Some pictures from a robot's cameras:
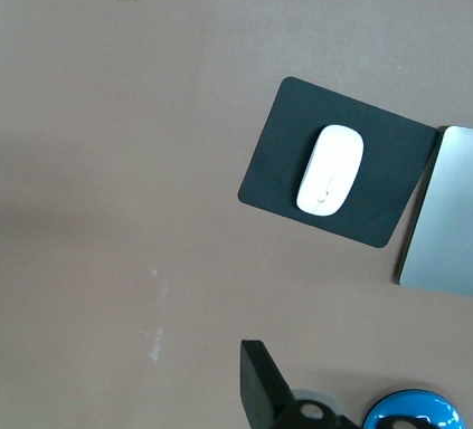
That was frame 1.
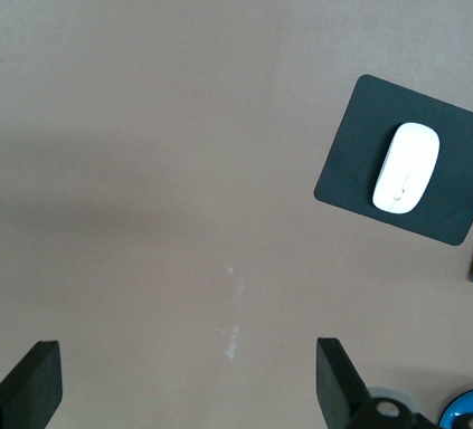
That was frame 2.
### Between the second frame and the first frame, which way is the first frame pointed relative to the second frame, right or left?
Right.

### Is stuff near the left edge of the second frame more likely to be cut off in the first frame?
Yes.

